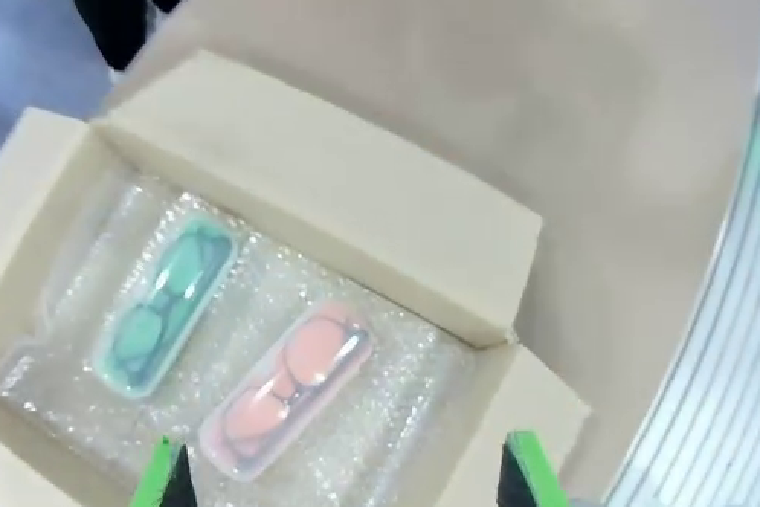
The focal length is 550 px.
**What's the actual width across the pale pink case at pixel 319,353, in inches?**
Edge to edge, the pale pink case at pixel 319,353 spans 2.5 in.

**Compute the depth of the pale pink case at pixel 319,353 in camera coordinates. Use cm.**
From the viewpoint of this photo, the pale pink case at pixel 319,353 is 44.8 cm away.

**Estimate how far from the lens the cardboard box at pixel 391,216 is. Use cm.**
The camera sees the cardboard box at pixel 391,216 at a depth of 39.3 cm.

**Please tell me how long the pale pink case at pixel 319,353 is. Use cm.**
From one end to the other, the pale pink case at pixel 319,353 is roughly 17.1 cm.

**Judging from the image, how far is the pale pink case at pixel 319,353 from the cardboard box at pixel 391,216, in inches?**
Straight-line distance, the pale pink case at pixel 319,353 to the cardboard box at pixel 391,216: 5.1 in.

